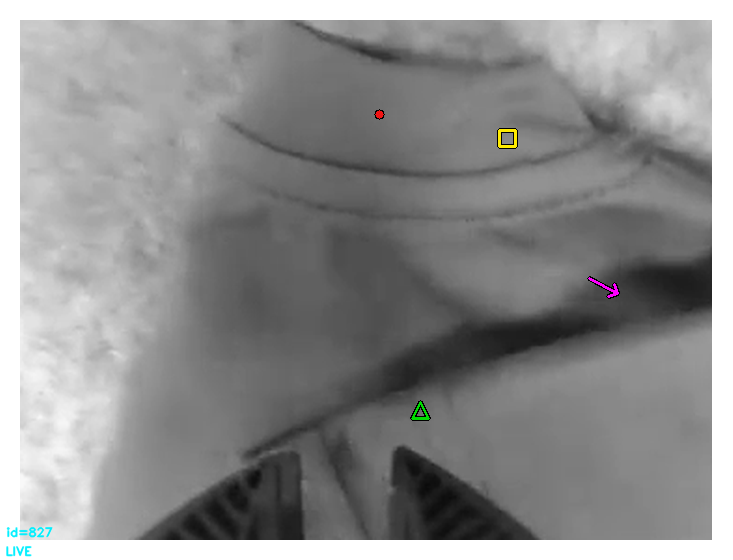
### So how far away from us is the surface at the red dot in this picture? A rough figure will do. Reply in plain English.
It's about 15 centimeters away.

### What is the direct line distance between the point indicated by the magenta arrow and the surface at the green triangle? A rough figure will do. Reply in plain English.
Close to 4 centimeters.

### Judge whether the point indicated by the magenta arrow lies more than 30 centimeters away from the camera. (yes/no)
No.

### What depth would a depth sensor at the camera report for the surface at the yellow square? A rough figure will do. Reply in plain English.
It's about 15 centimeters away.

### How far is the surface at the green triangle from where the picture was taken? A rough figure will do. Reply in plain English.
15 centimeters or so.

